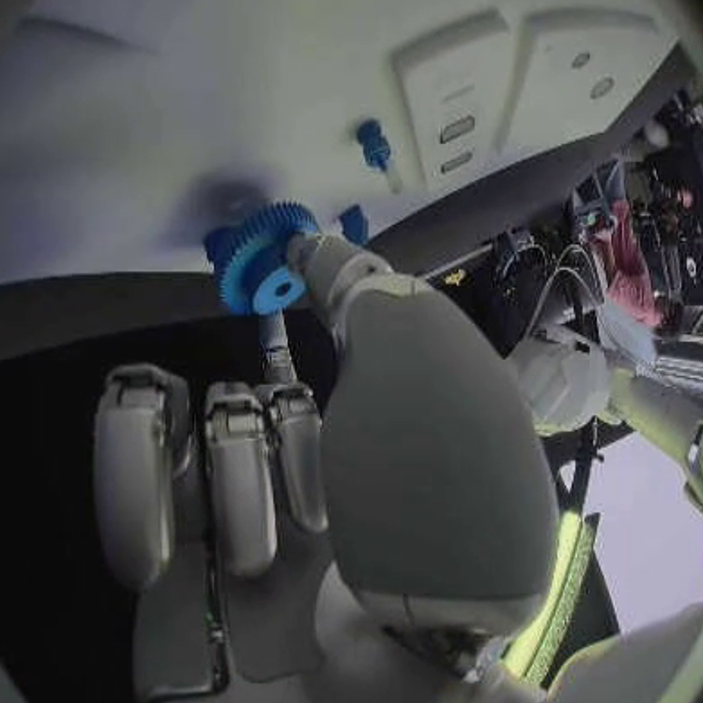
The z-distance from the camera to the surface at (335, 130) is 9.9 centimetres.
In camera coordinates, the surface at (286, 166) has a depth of 10.9 centimetres.
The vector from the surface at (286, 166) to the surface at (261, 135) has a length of 2.6 centimetres.
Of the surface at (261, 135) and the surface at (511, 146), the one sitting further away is the surface at (511, 146).
